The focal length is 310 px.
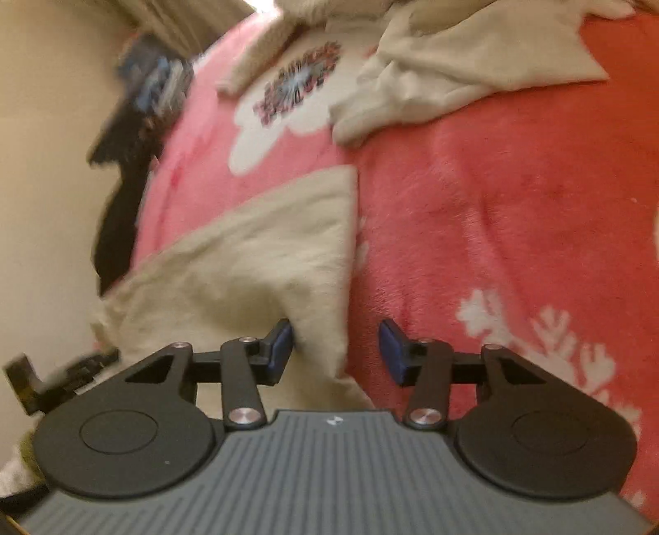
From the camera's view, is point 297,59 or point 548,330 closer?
point 548,330

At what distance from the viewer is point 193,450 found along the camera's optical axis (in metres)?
0.046

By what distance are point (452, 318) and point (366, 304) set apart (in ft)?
0.154

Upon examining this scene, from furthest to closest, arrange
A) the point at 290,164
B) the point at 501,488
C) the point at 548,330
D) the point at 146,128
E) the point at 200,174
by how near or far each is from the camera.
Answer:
the point at 146,128 > the point at 200,174 > the point at 290,164 > the point at 548,330 > the point at 501,488

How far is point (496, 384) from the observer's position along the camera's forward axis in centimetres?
6.9

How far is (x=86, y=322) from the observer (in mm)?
971

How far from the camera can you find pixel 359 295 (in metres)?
0.168

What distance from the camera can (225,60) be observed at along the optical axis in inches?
17.63

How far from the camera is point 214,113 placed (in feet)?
1.218

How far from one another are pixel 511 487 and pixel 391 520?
0.86 inches

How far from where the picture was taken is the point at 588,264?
4.24 inches

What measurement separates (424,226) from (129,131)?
641mm

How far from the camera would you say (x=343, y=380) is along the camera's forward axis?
0.129 meters

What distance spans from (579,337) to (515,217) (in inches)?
2.65

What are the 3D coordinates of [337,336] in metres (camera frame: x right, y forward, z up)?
(0.001, 0.133, -0.028)

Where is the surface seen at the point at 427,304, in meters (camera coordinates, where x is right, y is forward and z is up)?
(0.046, 0.146, -0.015)

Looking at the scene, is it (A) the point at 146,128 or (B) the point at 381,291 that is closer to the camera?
(B) the point at 381,291

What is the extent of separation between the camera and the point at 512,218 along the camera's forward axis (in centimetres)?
13.5

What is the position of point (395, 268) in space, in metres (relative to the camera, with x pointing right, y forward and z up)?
(0.032, 0.161, 0.003)

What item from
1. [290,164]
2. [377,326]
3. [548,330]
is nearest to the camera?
[548,330]

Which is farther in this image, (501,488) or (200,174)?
(200,174)

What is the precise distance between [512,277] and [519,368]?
6.5 cm

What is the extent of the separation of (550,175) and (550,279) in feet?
0.189
